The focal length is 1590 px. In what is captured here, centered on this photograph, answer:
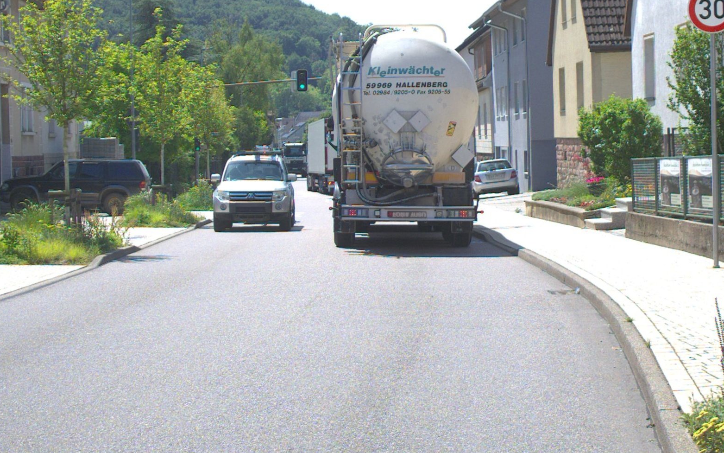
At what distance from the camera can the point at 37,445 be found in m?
8.54

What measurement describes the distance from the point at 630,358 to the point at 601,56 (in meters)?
34.1

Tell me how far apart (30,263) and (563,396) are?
1426 cm

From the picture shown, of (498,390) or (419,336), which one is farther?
(419,336)

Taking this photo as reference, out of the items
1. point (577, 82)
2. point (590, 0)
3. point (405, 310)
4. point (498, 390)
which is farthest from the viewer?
point (577, 82)

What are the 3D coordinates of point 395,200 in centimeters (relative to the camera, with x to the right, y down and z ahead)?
(56, -44, 2650)

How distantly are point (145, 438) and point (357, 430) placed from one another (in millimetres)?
1199

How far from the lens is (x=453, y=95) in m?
26.3

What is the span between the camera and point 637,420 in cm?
946

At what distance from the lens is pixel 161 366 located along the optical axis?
1186 cm

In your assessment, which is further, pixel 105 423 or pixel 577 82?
pixel 577 82

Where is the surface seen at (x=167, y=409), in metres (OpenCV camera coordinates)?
(-1.20, 1.13, 9.87)

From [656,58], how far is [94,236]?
55.4ft

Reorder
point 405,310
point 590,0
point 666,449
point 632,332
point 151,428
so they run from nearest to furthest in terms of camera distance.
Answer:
point 666,449 < point 151,428 < point 632,332 < point 405,310 < point 590,0

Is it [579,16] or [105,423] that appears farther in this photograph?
[579,16]

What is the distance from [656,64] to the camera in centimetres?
3771

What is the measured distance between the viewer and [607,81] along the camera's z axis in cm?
4476

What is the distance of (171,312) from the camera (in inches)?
631

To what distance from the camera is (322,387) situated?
35.8 ft

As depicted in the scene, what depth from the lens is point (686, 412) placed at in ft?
29.7

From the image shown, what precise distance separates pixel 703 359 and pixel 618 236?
16354mm

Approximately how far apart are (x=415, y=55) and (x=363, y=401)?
16.7 metres

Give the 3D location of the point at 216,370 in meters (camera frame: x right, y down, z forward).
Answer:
(-1.05, 1.04, 11.50)
